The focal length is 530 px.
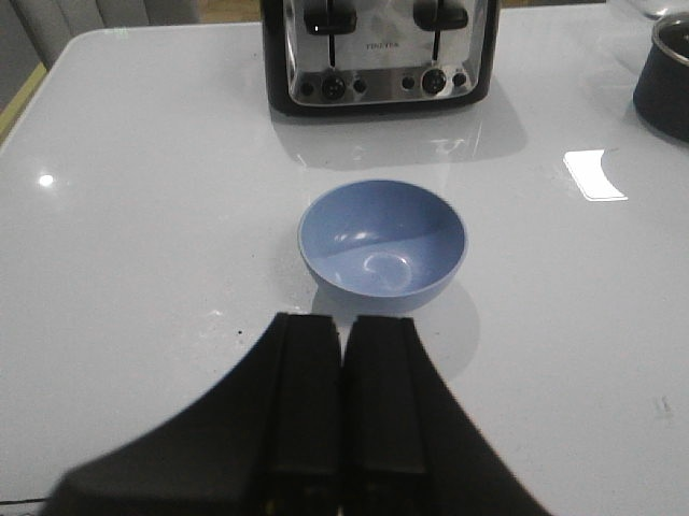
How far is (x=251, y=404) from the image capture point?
3.23 inches

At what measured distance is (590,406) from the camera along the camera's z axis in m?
0.370

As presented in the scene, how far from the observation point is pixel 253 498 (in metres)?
0.065

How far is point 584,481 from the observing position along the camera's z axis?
0.336 metres

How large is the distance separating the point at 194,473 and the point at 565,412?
360 mm

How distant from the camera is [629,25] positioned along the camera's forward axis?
31.02 inches

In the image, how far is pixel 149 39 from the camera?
0.798 meters

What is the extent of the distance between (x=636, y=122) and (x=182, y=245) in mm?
522

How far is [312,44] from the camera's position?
56.9 centimetres

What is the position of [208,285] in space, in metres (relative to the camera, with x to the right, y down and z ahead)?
(-0.118, 0.044, 0.456)

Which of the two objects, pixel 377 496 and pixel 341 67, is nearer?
pixel 377 496

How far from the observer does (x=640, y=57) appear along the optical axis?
72.1cm

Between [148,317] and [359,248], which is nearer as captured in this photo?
[148,317]

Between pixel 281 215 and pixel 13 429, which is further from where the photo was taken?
pixel 281 215

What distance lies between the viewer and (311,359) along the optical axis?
0.321ft

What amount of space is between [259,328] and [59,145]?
0.362 m

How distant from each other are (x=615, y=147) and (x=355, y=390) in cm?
58.3

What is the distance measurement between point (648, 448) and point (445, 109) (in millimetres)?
410

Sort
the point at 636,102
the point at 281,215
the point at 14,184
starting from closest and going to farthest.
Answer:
1. the point at 281,215
2. the point at 14,184
3. the point at 636,102

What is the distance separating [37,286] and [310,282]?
23.6 centimetres

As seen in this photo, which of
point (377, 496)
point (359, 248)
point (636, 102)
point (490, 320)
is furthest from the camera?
point (636, 102)

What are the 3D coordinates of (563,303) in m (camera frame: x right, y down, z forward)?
(0.178, 0.057, 0.434)

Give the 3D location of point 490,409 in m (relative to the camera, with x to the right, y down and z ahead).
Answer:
(0.101, 0.122, 0.371)
